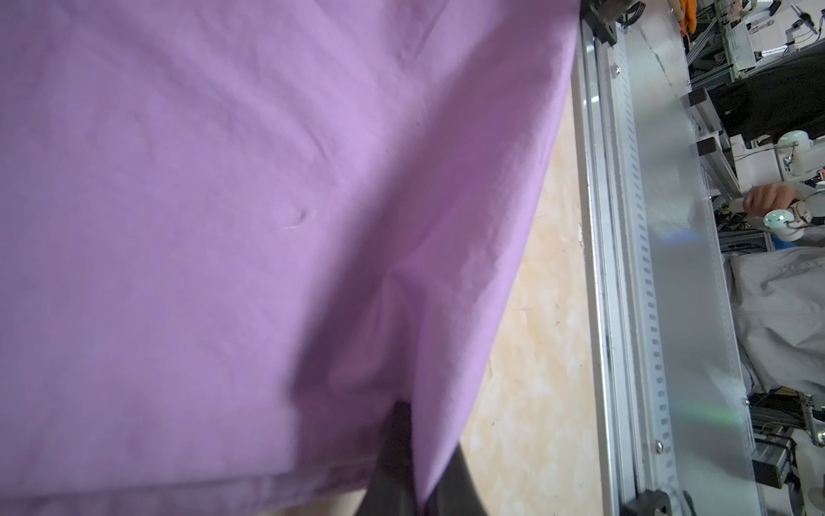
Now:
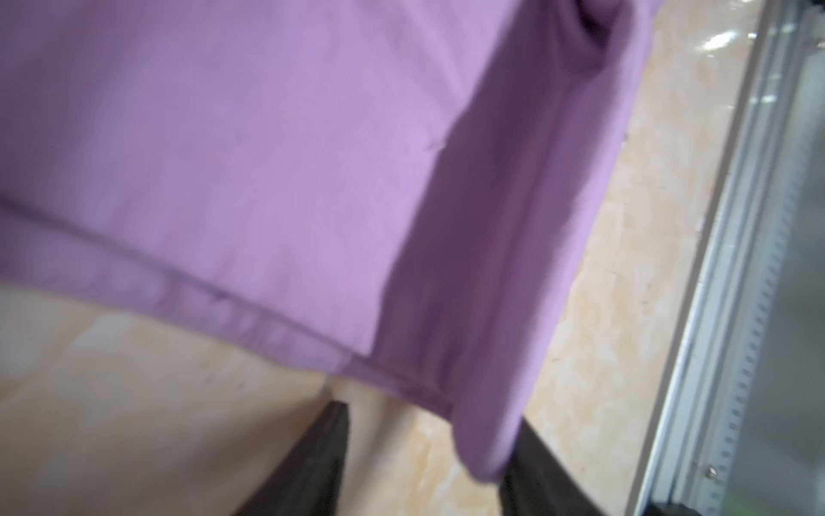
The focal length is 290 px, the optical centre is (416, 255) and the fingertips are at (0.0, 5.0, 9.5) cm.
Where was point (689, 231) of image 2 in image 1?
[573, 243]
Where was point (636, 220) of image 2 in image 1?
[527, 254]
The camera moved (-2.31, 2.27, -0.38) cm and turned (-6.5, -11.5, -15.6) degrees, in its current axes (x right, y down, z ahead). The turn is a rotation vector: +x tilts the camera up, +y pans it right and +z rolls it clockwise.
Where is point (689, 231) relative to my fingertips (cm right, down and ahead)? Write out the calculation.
Match in image 1: (573, 243)
Lens distortion: small
Without the rotation = (573, 243) rotated by (6.5, 11.5, 15.6) degrees = (660, 264)
Parallax in y = 264 − 231 = 33 px
Pixels from centre = 264 − 255 = 9 px
Depth = (focal length × move down − pixels from centre × move ahead) ÷ parallax = (290 × 2.27 − 9 × (-0.38)) ÷ 33 = (658.3 − (-3.42)) ÷ 33 = 661.72 ÷ 33 = 20.1 cm
Right of the camera = (x − centre x) × depth ÷ focal length = (689 − 416) × 20.1 ÷ 290 = 18.9 cm
Down from the camera = (y − centre y) × depth ÷ focal length = (231 − 255) × 20.1 ÷ 290 = -1.7 cm
Offset = (right, down, depth) − fingertips = (18.9, -1.7, 20.1) − (0.0, 5.0, 9.5) = (18.9, -6.7, 10.6) cm
Between the fingers? no
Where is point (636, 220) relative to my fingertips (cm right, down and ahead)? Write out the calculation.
Match in image 1: (527, 254)
Lens distortion: small
Without the rotation = (527, 254) rotated by (6.5, 11.5, 15.6) degrees = (600, 261)
Parallax in y = 261 − 220 = 41 px
Pixels from centre = 261 − 255 = 6 px
Depth = (focal length × move down − pixels from centre × move ahead) ÷ parallax = (290 × 2.27 − 6 × (-0.38)) ÷ 41 = (658.3 − (-2.28)) ÷ 41 = 660.58 ÷ 41 = 16.1 cm
Right of the camera = (x − centre x) × depth ÷ focal length = (636 − 416) × 16.1 ÷ 290 = 12.2 cm
Down from the camera = (y − centre y) × depth ÷ focal length = (220 − 255) × 16.1 ÷ 290 = -1.9 cm
Offset = (right, down, depth) − fingertips = (12.2, -1.9, 16.1) − (0.0, 5.0, 9.5) = (12.2, -6.9, 6.6) cm
Between the fingers? no
